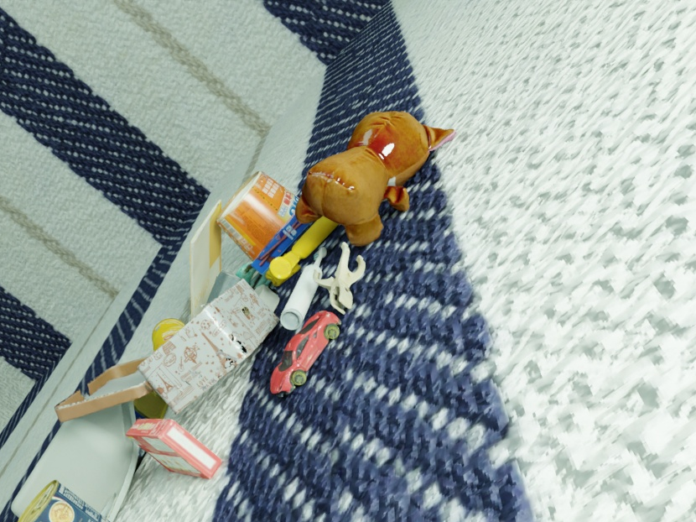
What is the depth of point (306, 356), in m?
0.80
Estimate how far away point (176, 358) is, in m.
0.93
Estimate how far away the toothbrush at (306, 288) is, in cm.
97.7
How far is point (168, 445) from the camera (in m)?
0.87
